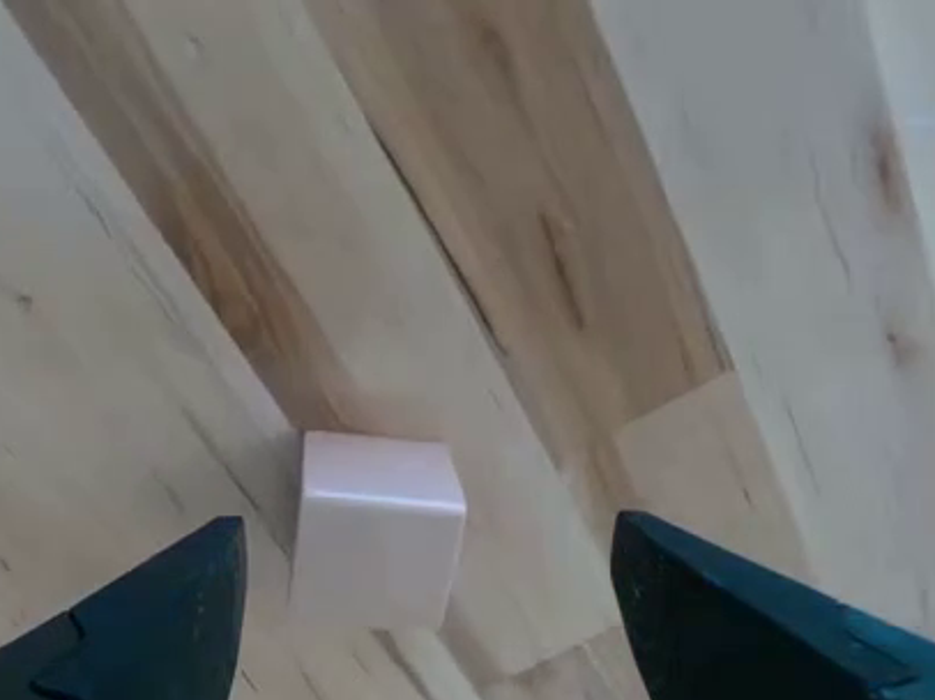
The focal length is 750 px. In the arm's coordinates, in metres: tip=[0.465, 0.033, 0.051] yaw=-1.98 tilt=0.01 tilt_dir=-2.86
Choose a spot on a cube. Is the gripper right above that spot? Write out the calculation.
Cube: at (381, 530)
Going straight down, the gripper lands at: (415, 409)
Gap right in the image ~ -0.008 m
Gap up in the image ~ -0.013 m
Image right, in the arm's axes = (cos(yaw), sin(yaw)) = (cos(-1.98), sin(-1.98)) = (-0.398, -0.917)
Image up, in the arm's axes = (-sin(yaw), cos(yaw)) = (0.917, -0.398)
Move = gap right * image right + gap up * image up = -0.008 * (-0.398, -0.917) + (-0.013) * (0.917, -0.398) = (-0.009, 0.013) m
Target = tip + move = (0.465, 0.033) + (-0.009, 0.013) = (0.456, 0.046) m
Length of the move = sqrt((-0.009)**2 + 0.013**2) = 0.016 m
Lined up (within 0.02 m)? 0.016 < 0.02, so yes
